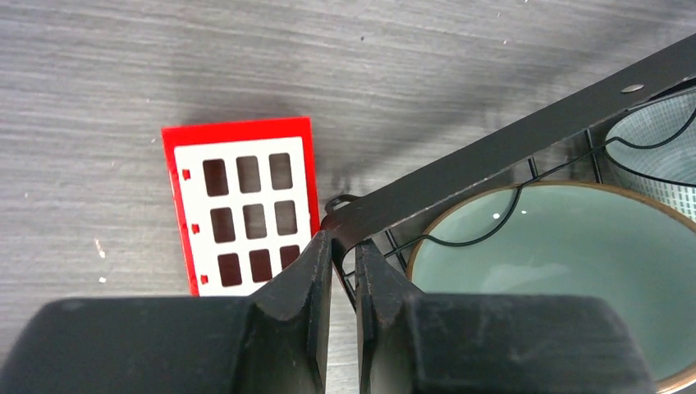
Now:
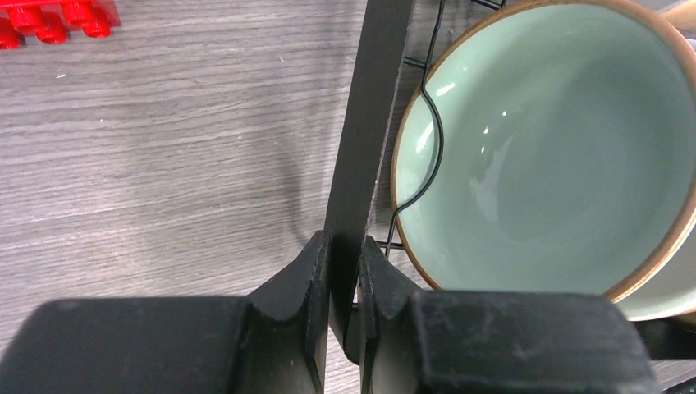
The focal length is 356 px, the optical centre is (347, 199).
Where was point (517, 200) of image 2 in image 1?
out of view
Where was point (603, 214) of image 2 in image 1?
out of view
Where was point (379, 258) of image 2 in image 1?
on the gripper
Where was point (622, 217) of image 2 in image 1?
out of view
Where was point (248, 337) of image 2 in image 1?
on the gripper
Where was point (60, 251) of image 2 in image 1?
out of view
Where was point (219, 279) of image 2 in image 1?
out of view
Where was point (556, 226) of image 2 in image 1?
out of view
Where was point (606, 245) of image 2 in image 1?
out of view
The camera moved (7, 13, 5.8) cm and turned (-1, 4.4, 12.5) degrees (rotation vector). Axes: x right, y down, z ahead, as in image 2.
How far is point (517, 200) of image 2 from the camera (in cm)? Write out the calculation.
Match in image 1: out of view, so can't triangulate
Depth by eye: about 15.3 cm
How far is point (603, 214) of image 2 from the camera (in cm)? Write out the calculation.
Match in image 1: out of view, so can't triangulate
Depth by eye: about 13.0 cm
